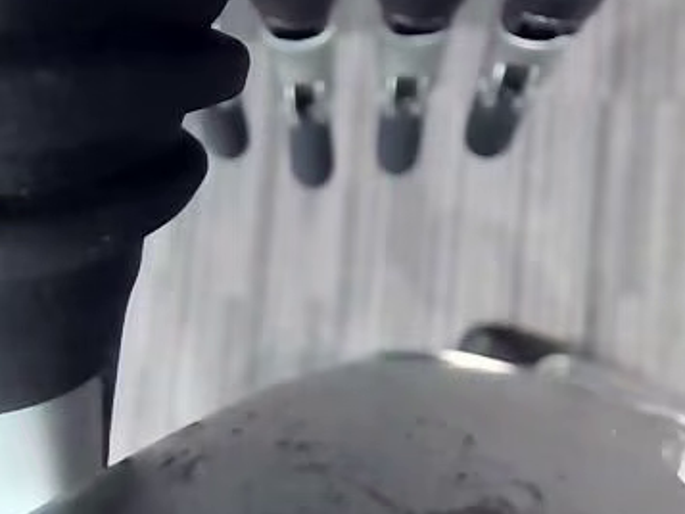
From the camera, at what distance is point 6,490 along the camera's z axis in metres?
0.109

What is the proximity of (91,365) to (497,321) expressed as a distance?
0.565 metres

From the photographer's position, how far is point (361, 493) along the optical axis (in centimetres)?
6.5

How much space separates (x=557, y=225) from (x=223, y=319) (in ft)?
1.340

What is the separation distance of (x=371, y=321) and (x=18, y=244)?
59.8 centimetres

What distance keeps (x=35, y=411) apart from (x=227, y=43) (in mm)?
79

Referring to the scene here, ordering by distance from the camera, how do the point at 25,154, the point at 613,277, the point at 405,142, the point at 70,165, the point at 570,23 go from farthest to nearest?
1. the point at 613,277
2. the point at 405,142
3. the point at 570,23
4. the point at 70,165
5. the point at 25,154

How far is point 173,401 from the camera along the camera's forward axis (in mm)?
722

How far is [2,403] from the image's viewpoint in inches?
3.88

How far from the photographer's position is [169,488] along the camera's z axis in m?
0.065

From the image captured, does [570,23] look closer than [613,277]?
Yes

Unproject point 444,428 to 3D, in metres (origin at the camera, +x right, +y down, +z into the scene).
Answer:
(0.015, 0.026, 0.087)

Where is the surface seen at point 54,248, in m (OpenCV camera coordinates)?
(-0.041, -0.001, 0.084)

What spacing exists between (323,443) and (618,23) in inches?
28.03

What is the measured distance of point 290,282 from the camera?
705mm

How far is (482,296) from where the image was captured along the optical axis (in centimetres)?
63.6

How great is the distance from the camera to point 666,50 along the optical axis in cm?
62.4

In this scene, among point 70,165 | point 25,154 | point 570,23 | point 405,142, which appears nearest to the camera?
point 25,154

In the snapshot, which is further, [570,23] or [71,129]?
[570,23]

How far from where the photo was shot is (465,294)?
2.106 ft

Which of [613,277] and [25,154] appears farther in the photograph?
[613,277]

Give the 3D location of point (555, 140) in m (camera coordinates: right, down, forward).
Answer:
(0.240, -0.130, 0.642)

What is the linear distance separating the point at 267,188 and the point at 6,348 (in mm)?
649
